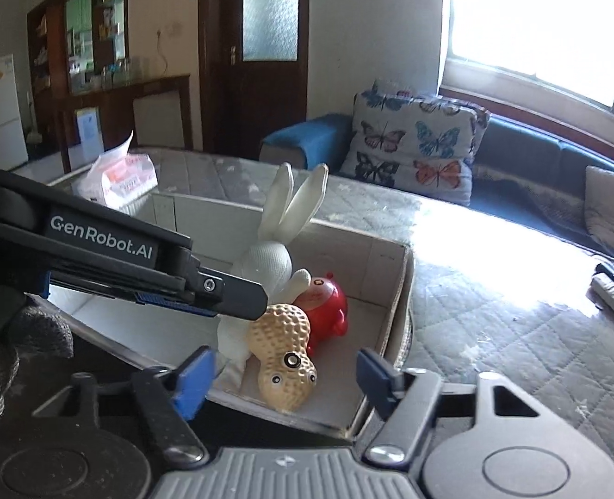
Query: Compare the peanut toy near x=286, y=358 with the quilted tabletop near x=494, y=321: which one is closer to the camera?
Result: Measured from the camera, the closer of the peanut toy near x=286, y=358 and the quilted tabletop near x=494, y=321 is the peanut toy.
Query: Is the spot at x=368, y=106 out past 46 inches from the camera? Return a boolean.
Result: true
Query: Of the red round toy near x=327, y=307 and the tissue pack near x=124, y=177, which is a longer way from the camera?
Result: Of the red round toy near x=327, y=307 and the tissue pack near x=124, y=177, the camera is farther from the tissue pack.
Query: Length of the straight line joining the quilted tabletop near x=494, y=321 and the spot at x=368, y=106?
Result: The vector from the quilted tabletop near x=494, y=321 to the spot at x=368, y=106 has a length of 57.4 inches.
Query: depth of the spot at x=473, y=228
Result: From the viewpoint of this photo, the spot at x=473, y=228 is 18.5 inches away.
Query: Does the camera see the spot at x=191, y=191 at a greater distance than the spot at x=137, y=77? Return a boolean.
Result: false
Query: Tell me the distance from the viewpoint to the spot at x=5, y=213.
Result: The estimated depth of the spot at x=5, y=213 from the camera is 2.6 inches.
